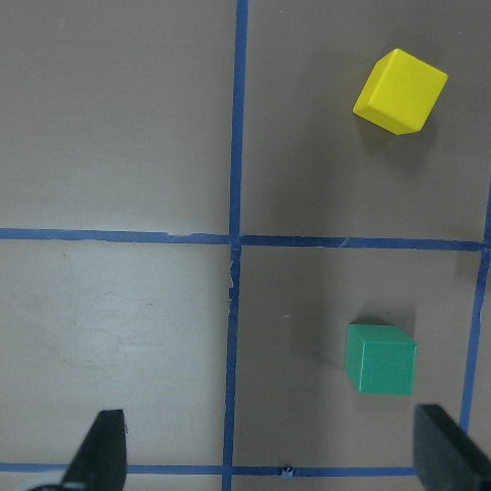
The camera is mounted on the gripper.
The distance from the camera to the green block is 0.418 m.
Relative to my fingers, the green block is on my right.
